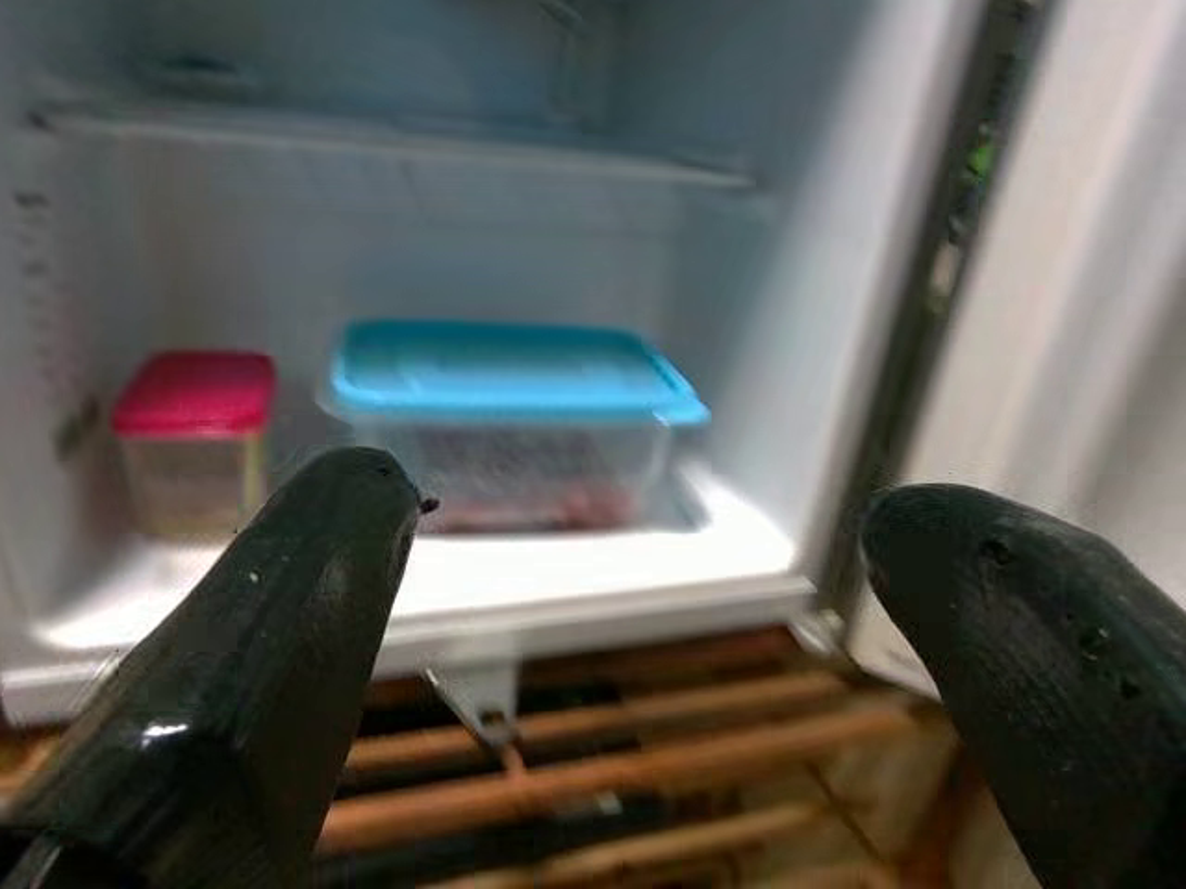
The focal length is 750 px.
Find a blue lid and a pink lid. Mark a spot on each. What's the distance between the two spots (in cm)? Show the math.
Blue lid: pixel (397, 369), depth ≈ 39.1 cm
Pink lid: pixel (182, 393), depth ≈ 35.5 cm
Offset in the image plane ≈ 9.4 cm
Depth offset = 39.1 − 35.5 = 3.6 cm
Distance = √(offset in the image plane² + depth offset²) = √(9.4² + 3.6²) = 10.1 cm
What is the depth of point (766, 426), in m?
0.43
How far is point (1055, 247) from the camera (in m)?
0.27
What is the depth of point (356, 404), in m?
0.35
